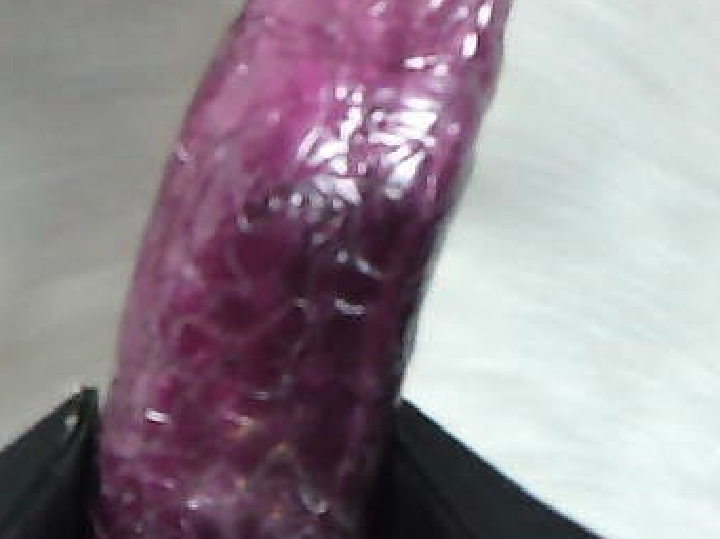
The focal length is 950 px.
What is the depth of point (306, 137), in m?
0.093
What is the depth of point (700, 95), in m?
0.162
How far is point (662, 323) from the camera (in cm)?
17.2
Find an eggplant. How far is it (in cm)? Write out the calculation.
Pixel: (321, 161)
Endpoints: (162, 182), (433, 255)
Size in the image = √((433 − 162)² + (255 − 182)²) = 281 px
True size ≈ 2.9 cm
Depth = focal length × true size ÷ size in the image = 950 × 2.9 ÷ 281 = 9.8 cm
